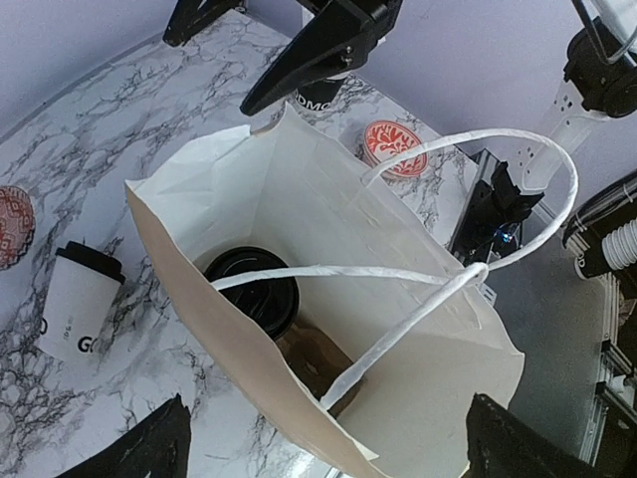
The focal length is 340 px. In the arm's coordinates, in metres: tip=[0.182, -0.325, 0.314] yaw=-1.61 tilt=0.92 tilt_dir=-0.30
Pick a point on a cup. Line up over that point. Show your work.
Cup: pixel (87, 278)
Spot straight below the gripper: (246, 401)
Gap right in the picture ≈ -0.192 m
Gap up in the picture ≈ 0.110 m
Picture right, in the arm's axes = (cos(yaw), sin(yaw)) = (cos(-1.61), sin(-1.61)) = (-0.039, -0.999)
Picture up, in the arm's axes = (-sin(yaw), cos(yaw)) = (0.999, -0.039)
Move = gap right · picture right + gap up · picture up = -0.192 · (-0.039, -0.999) + 0.110 · (0.999, -0.039) = (0.117, 0.188) m
Target = tip + move = (0.182, -0.325) + (0.117, 0.188) = (0.299, -0.137) m
Distance to move = √(0.117² + 0.188²) = 0.221 m
Lined up to begin with (within 0.02 m)? 0.221 ≥ 0.02, so no
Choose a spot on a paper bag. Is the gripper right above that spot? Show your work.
Paper bag: pixel (280, 189)
Spot straight below the gripper: (246, 401)
Gap right in the picture ≈ -0.001 m
Gap up in the picture ≈ 0.154 m
Picture right, in the arm's axes = (cos(yaw), sin(yaw)) = (cos(-1.61), sin(-1.61)) = (-0.039, -0.999)
Picture up, in the arm's axes = (-sin(yaw), cos(yaw)) = (0.999, -0.039)
Move = gap right · picture right + gap up · picture up = -0.001 · (-0.039, -0.999) + 0.154 · (0.999, -0.039) = (0.154, -0.005) m
Target = tip + move = (0.182, -0.325) + (0.154, -0.005) = (0.336, -0.330) m
Distance to move = √(0.154² + (-0.005)²) = 0.154 m
Lined up (within 0.02 m)? 0.154 ≥ 0.02, so no
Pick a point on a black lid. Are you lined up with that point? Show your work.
Black lid: pixel (78, 253)
Spot straight below the gripper: (246, 401)
Gap right in the picture ≈ -0.209 m
Gap up in the picture ≈ 0.135 m
Picture right, in the arm's axes = (cos(yaw), sin(yaw)) = (cos(-1.61), sin(-1.61)) = (-0.039, -0.999)
Picture up, in the arm's axes = (-sin(yaw), cos(yaw)) = (0.999, -0.039)
Move = gap right · picture right + gap up · picture up = -0.209 · (-0.039, -0.999) + 0.135 · (0.999, -0.039) = (0.143, 0.204) m
Target = tip + move = (0.182, -0.325) + (0.143, 0.204) = (0.325, -0.121) m
Distance to move = √(0.143² + 0.204²) = 0.249 m
Lined up (within 0.02 m)? 0.249 ≥ 0.02, so no
